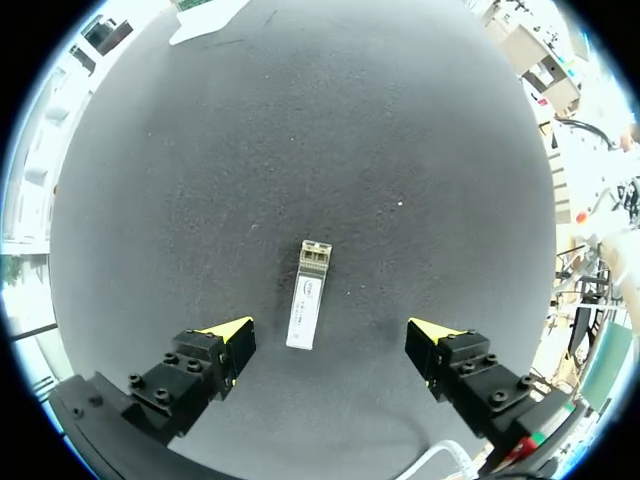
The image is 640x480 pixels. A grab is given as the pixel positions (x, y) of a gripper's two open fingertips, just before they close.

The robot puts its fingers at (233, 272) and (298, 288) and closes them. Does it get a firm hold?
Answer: No

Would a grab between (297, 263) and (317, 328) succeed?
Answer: No

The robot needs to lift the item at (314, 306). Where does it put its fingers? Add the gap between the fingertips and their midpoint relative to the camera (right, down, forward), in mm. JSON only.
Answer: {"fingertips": [[273, 289], [341, 302]], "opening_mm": 36, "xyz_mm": [-12, 27, 107]}

